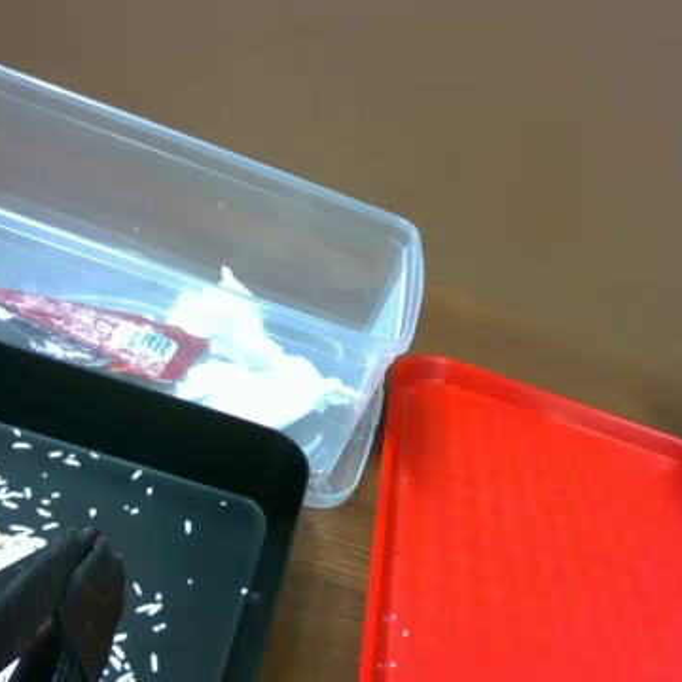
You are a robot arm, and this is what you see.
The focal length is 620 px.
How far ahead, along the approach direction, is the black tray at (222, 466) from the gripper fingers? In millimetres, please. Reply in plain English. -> The forward distance from the fingertips along the gripper's pointing direction to the black tray at (222, 466) is 177 millimetres.
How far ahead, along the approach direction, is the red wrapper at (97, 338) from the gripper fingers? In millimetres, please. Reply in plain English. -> The forward distance from the fingertips along the gripper's pointing direction to the red wrapper at (97, 338) is 213 millimetres.
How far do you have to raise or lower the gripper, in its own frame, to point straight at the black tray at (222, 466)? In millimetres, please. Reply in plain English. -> In the gripper frame, the vertical correction needed to align with the black tray at (222, 466) is 119 millimetres down.
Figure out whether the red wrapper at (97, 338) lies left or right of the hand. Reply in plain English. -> In this image, the red wrapper at (97, 338) sits on the gripper's left.
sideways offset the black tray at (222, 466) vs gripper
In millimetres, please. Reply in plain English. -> In the left-right direction, the black tray at (222, 466) is displaced from the claw by 96 millimetres to the left.
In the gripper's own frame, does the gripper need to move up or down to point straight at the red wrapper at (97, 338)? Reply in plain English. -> In the gripper's own frame, pointing straight at the red wrapper at (97, 338) requires the gripper to move down.
